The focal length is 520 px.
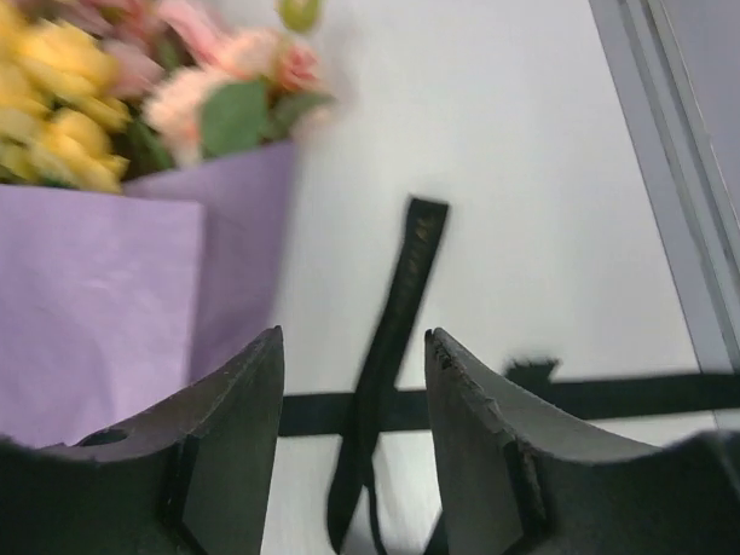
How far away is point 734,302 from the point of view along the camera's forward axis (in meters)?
0.36

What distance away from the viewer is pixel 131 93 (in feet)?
0.96

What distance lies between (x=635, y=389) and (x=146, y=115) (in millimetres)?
326

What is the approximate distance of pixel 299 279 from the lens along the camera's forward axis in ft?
1.07

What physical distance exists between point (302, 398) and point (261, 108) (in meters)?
0.17

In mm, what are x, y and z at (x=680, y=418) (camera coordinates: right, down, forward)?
(182, 83, 309)

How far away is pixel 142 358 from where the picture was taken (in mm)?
243

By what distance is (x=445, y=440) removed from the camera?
0.363 feet

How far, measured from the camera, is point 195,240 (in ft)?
0.81

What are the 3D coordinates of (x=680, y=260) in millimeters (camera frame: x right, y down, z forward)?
(211, -12, 359)

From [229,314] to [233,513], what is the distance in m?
0.22

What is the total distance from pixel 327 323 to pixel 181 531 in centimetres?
25.6

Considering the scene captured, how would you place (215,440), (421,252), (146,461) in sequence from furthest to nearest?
(421,252) → (215,440) → (146,461)

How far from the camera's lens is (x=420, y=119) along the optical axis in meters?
0.36

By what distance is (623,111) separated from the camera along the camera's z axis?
366 mm

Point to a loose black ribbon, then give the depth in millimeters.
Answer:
[398,290], 316 millimeters

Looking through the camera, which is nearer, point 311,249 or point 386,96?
point 311,249

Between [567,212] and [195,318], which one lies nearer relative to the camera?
[195,318]
